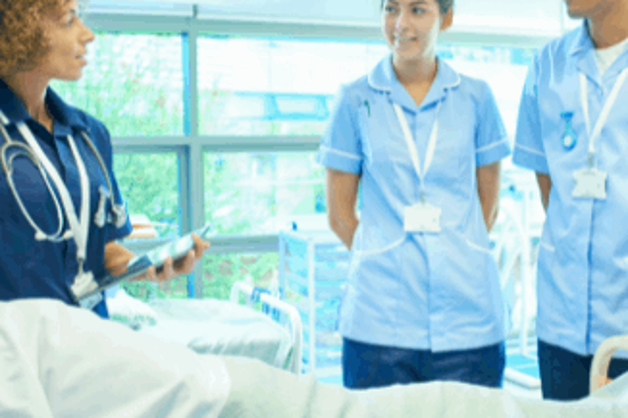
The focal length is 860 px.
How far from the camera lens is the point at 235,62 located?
214 inches

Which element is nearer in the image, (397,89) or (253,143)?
(397,89)

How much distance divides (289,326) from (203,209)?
2148mm

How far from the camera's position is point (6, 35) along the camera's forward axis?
5.35 ft

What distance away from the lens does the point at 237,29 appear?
17.5 ft

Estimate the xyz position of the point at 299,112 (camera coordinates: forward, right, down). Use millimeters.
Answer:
(5580, -87, -624)

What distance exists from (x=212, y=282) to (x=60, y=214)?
3920mm

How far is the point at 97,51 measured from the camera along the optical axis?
17.0ft

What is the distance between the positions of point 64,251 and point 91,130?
1.09 ft

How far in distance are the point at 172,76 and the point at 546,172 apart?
3.51 metres

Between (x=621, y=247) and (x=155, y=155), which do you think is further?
(x=155, y=155)

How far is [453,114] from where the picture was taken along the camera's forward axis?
2183 mm

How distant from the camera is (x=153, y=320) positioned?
3.22 meters

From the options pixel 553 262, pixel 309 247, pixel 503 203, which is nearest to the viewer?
pixel 553 262

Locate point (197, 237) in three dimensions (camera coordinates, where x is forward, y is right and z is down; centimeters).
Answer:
(185, -25, 6)

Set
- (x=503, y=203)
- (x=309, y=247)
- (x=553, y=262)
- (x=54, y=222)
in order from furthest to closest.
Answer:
(x=503, y=203) → (x=309, y=247) → (x=553, y=262) → (x=54, y=222)

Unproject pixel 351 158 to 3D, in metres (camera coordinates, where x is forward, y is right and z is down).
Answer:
(2.25, 0.10, -0.13)

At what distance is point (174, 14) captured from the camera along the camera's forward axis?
5.18 metres

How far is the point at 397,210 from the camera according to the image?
2147 millimetres

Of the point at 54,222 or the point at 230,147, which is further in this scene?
the point at 230,147

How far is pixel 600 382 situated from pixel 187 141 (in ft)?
12.5

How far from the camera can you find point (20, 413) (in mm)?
1057

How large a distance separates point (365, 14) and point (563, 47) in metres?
3.62
